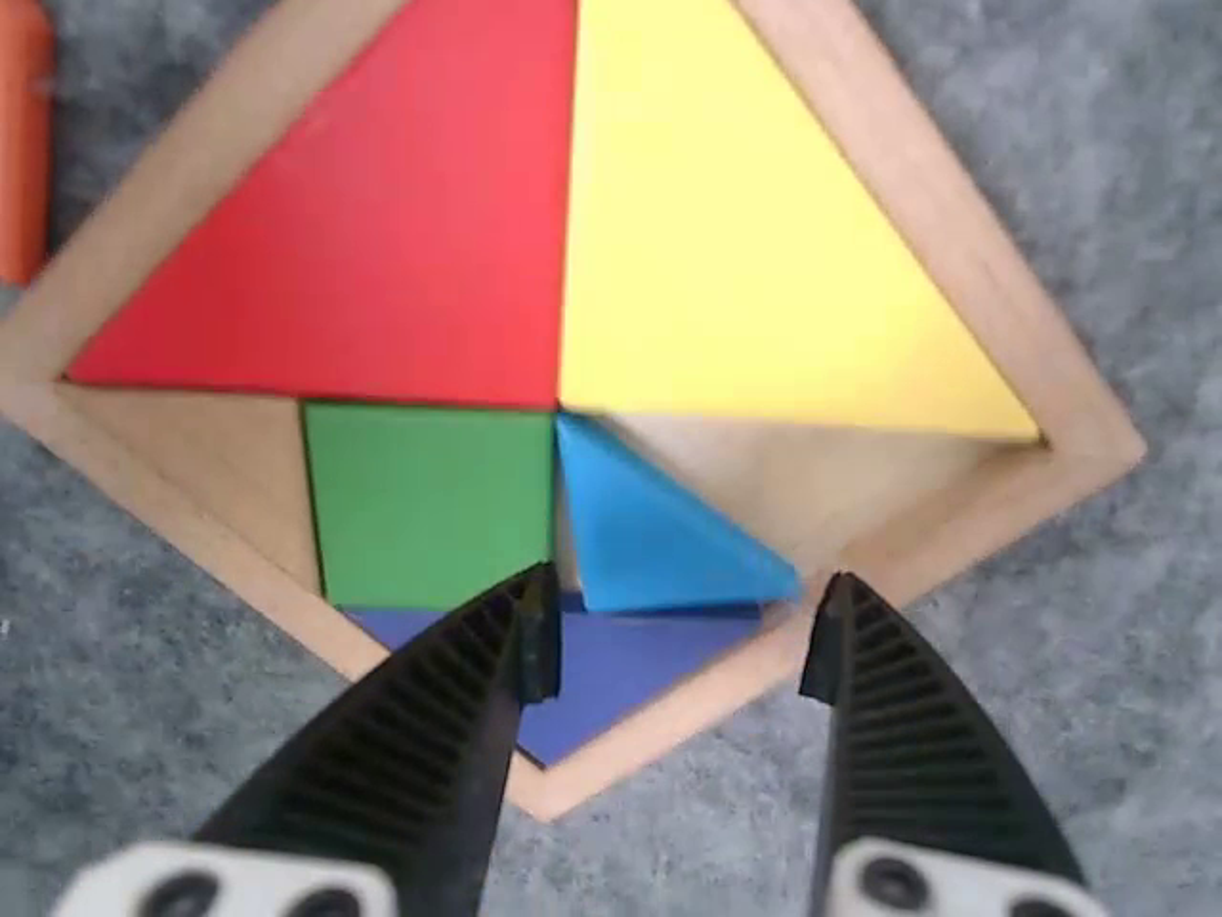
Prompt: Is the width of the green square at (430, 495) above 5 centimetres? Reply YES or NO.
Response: NO.

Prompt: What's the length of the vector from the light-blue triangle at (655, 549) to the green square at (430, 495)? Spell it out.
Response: Three centimetres.

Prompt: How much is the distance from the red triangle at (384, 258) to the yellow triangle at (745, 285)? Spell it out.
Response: Five centimetres.

